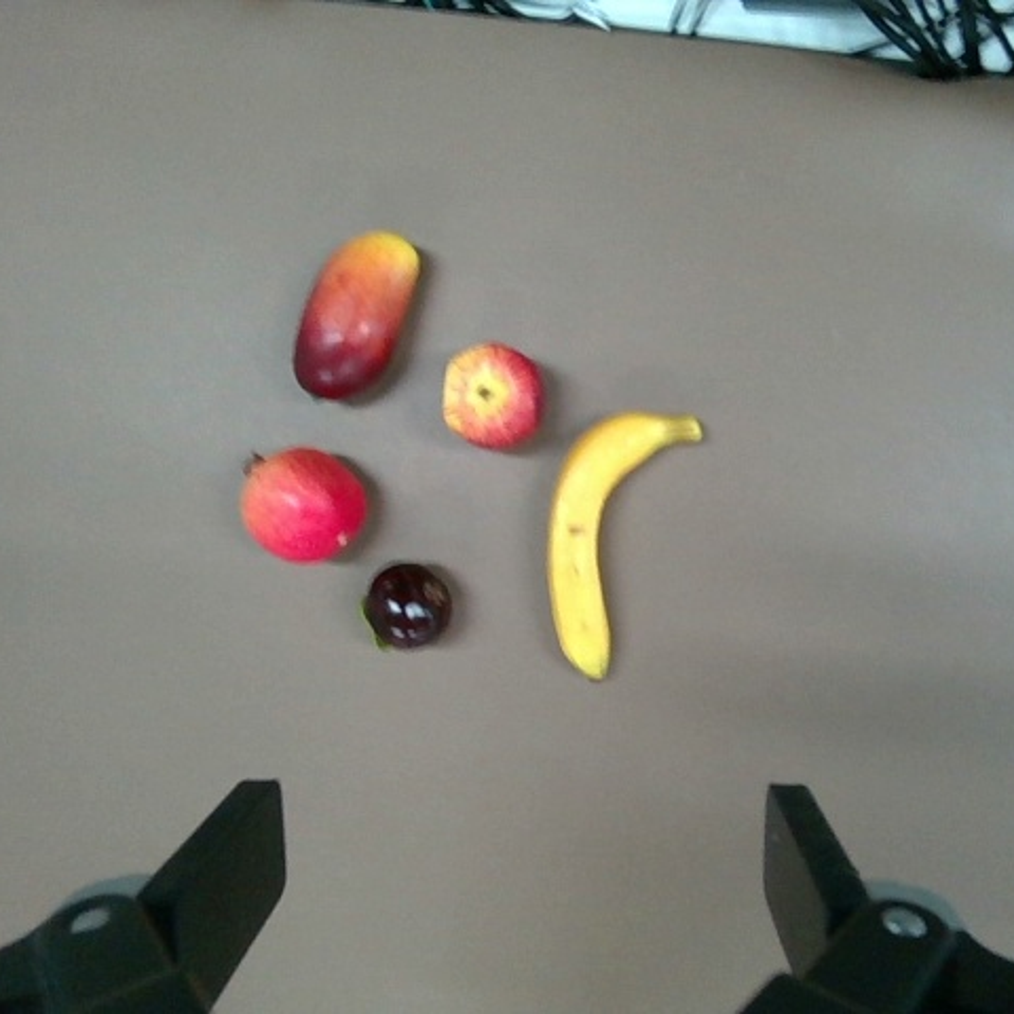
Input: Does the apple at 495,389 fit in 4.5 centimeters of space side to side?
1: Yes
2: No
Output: 2
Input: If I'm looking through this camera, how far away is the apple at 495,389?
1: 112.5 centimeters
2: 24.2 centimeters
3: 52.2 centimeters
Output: 3
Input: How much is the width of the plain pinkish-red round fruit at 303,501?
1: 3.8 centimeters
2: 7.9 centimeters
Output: 2
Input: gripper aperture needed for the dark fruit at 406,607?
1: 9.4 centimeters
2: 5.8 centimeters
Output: 2
